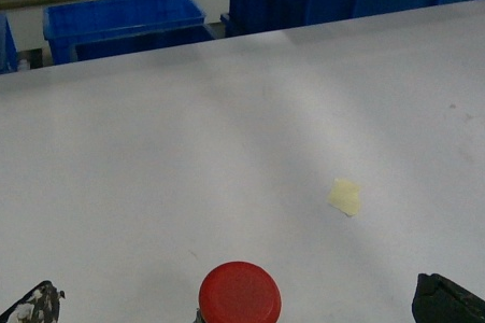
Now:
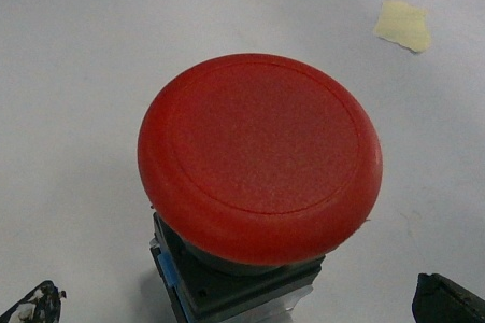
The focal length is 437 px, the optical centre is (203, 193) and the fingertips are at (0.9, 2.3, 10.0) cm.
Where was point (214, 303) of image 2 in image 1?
out of view
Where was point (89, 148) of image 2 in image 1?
[161, 264]
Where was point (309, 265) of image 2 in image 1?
out of view
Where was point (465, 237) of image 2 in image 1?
out of view
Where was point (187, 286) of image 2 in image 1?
out of view
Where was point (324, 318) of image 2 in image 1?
out of view
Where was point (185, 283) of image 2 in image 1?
out of view
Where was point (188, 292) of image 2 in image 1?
out of view
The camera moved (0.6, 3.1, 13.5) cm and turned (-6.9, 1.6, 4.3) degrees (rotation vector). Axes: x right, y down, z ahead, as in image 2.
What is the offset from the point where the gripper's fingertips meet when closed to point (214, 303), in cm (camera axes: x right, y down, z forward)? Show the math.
Match in image 1: out of view, so can't triangulate
Estimated depth: about 9.1 cm
Right of the camera = (x - centre x) * depth / focal length = (214 - 203) * 9.1 / 437 = 0.2 cm
Down from the camera = (y - centre y) * depth / focal length = (303 - 193) * 9.1 / 437 = 2.3 cm
From the fingertips = (right, down, depth) - fingertips = (0.2, 2.3, 9.1) - (0.9, 2.3, 10.0) = (-0.7, 0.0, -0.9) cm
Between the fingers? yes
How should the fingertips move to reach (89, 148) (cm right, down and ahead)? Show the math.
Match in image 1: (161, 264)
Lens distortion: small
Corrected for the turn = (161, 264) rotated by (6.9, -1.6, -4.3) degrees = (153, 214)
Disparity in y = 214 - 148 = 66 px
Pixels from centre = 214 - 193 = 21 px
Depth = (focal length * move down - pixels from centre * move ahead) / disparity = (437 * 3.1 - 21 * 13.5) / 66 = (1354.7 - 283.5) / 66 = 1071.2 / 66 = 16.2 cm
Right of the camera = (x - centre x) * depth / focal length = (89 - 203) * 16.2 / 437 = -4.2 cm
Down from the camera = (y - centre y) * depth / focal length = (148 - 193) * 16.2 / 437 = -1.7 cm
From the fingertips = (right, down, depth) - fingertips = (-4.2, -1.7, 16.2) - (0.9, 2.3, 10.0) = (-5.1, -4.0, 6.2) cm
Between the fingers? no
